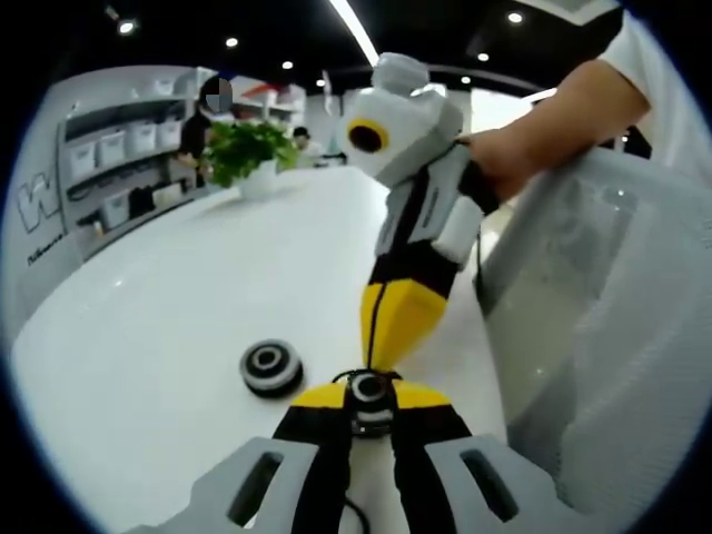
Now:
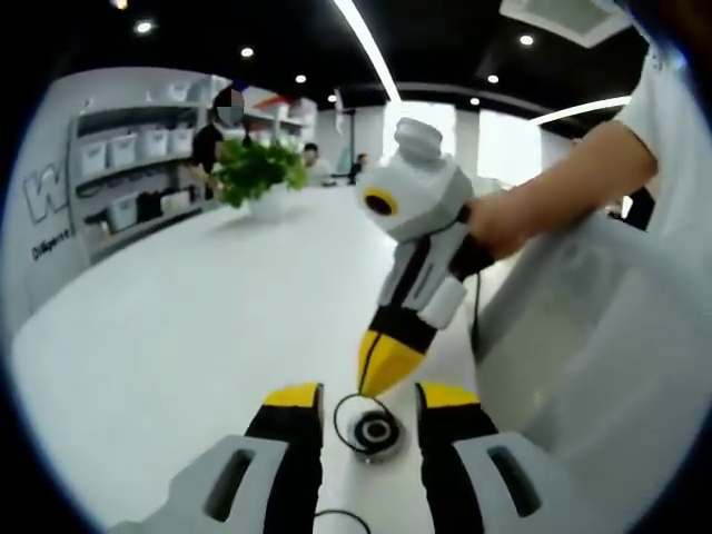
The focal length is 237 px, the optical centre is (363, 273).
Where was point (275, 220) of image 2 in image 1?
[266, 198]
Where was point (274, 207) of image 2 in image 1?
[264, 185]
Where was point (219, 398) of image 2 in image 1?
[200, 365]
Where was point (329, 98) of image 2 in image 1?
[318, 82]
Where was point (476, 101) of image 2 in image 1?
[467, 80]
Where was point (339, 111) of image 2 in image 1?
[328, 93]
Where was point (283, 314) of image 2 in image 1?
[271, 276]
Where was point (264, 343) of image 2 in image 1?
[250, 305]
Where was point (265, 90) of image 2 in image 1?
[252, 79]
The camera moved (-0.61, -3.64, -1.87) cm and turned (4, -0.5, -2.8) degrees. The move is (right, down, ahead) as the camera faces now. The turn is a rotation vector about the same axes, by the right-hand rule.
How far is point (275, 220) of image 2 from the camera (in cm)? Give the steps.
Same point in image 1: (266, 198)
Lens distortion: too large to triangulate
Depth ≈ 77.2 cm
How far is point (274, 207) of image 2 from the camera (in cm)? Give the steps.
Same point in image 1: (264, 185)
Lens distortion: too large to triangulate
Depth ≈ 76.1 cm
